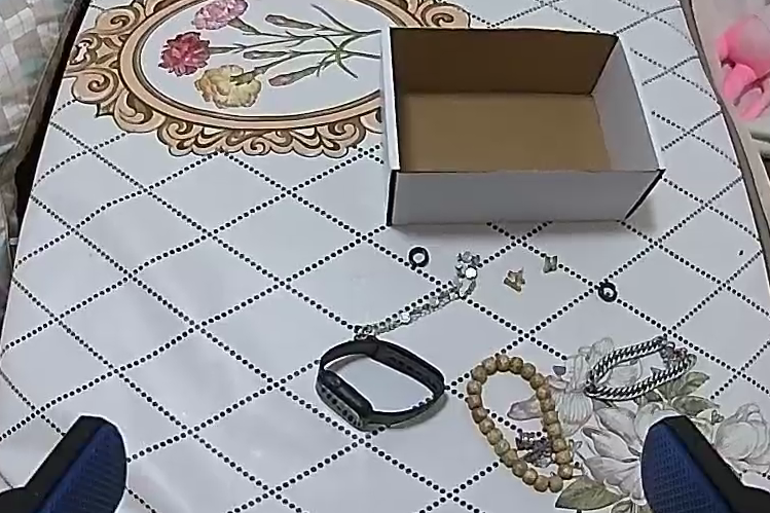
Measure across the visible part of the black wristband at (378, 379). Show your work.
Physical size ~ 5.6 cm
Endpoints: (349, 423), (401, 347)
Size in pixels = sqrt((401 - 349)**2 + (423 - 347)**2) = 92 px
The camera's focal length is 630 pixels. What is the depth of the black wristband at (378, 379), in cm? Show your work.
Depth = focal length * physical size / size in pixels = 630 * 5.6 / 92 = 38.3 cm
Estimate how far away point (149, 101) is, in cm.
47.5
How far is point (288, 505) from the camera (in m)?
0.352
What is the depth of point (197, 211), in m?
0.434
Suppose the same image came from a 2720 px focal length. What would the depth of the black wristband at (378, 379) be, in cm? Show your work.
Depth = focal length * physical size / size in pixels = 2720 * 5.6 / 92 = 165.6 cm
